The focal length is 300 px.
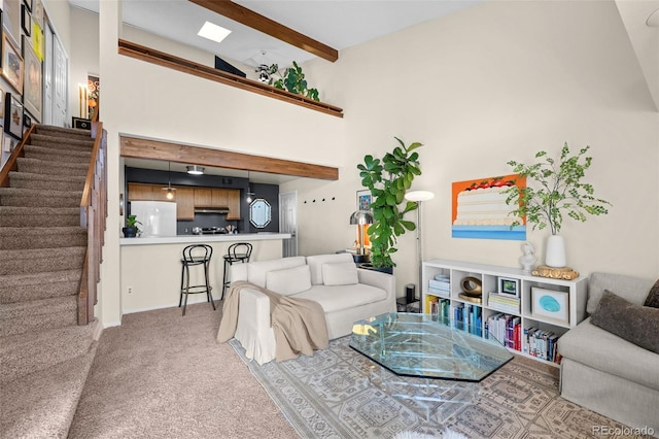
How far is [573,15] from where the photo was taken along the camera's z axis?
117 inches

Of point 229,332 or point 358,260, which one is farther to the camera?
point 358,260

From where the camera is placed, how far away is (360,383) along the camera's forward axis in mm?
2389

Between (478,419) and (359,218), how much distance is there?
9.75 ft

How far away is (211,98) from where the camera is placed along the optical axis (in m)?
4.28

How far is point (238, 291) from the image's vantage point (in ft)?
10.4

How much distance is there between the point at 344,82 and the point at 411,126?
1867 mm

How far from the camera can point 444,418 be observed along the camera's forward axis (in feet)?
6.48

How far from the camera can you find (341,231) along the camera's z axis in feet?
18.9

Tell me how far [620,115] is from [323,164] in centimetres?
387

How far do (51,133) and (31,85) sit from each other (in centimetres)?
66

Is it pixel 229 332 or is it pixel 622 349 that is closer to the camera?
pixel 622 349

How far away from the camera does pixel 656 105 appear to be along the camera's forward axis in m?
2.47

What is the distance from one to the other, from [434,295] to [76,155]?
518 cm

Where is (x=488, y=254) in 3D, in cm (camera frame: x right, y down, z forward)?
(192, 42, 362)

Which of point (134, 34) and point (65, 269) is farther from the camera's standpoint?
point (134, 34)

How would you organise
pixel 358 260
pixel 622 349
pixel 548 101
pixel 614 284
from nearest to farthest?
pixel 622 349 → pixel 614 284 → pixel 548 101 → pixel 358 260

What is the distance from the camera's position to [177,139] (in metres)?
4.01

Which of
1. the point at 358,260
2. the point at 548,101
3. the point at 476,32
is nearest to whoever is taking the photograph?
the point at 548,101

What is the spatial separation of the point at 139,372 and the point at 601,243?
4325 mm

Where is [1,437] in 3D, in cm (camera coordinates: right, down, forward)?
(-154, 102, 141)

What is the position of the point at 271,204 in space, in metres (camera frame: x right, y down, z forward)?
(-1.59, -0.41, 8.20)

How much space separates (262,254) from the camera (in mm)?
5594
